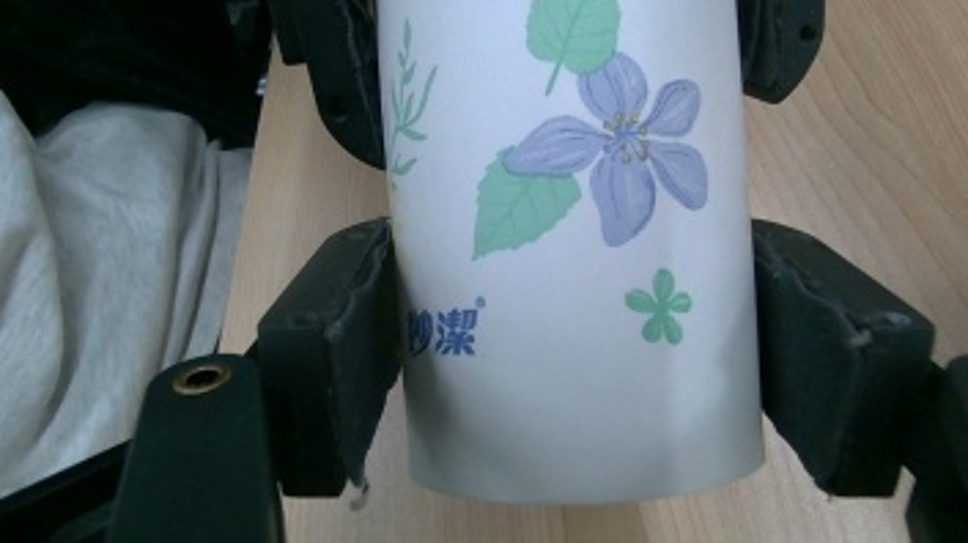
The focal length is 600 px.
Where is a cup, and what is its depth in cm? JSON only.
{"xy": [569, 242], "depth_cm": 6.8}
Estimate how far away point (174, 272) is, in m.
0.23
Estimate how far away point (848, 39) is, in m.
0.24
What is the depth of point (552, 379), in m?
0.07
